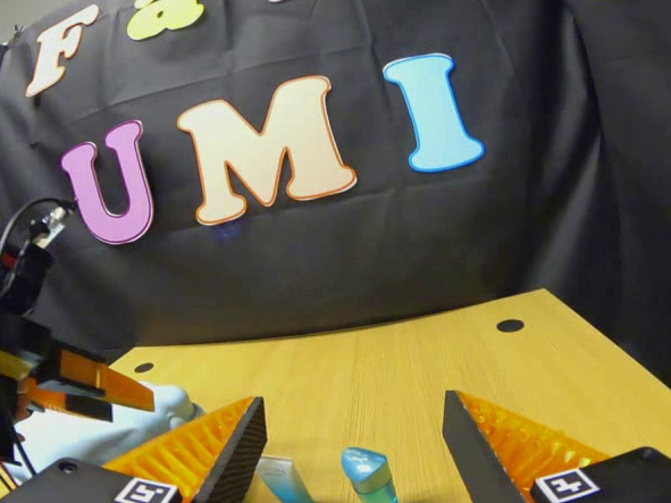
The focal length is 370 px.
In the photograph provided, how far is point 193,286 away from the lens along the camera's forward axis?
2.714ft

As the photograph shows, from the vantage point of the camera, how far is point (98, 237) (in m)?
0.813

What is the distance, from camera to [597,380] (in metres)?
0.402

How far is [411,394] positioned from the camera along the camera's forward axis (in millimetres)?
528

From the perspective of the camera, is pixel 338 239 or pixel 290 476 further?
pixel 338 239

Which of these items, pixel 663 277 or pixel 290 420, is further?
pixel 663 277

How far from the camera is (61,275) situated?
847 millimetres

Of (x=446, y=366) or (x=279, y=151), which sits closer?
(x=446, y=366)

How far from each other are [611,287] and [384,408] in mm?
719

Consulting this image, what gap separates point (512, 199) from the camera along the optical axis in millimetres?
742

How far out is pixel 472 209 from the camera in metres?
0.748

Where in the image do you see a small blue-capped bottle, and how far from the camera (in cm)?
(374, 486), 23.1 cm

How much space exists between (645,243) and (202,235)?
1.056 metres

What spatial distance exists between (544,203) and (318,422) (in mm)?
702

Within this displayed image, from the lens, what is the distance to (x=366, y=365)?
649 mm

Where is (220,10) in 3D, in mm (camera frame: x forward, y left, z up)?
(722, 308, 707)

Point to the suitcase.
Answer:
(101, 432)

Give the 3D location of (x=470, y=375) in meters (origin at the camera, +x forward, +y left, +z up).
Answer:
(0.536, -0.217, -0.229)

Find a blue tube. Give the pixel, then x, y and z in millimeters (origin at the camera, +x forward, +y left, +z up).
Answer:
[286,486], at (278, 49, -253)

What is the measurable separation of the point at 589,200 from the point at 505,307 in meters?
0.370
